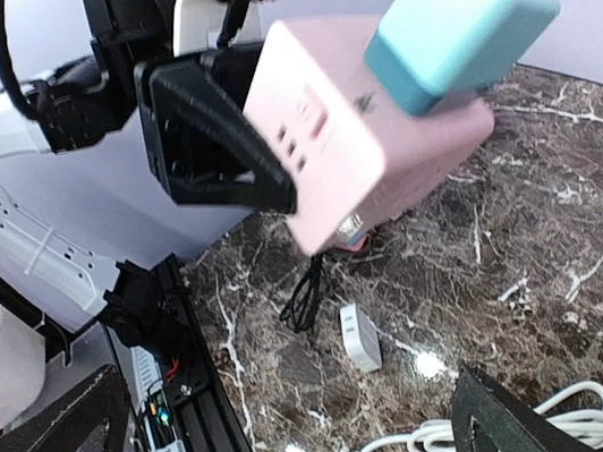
To centre the blue charger at column 473, row 8, which direction would be counterproductive to pan, right or left?
Answer: left
Horizontally speaking, is the blue charger at column 473, row 8 between the pink charger at column 364, row 161 and the left edge of the image?
Answer: no
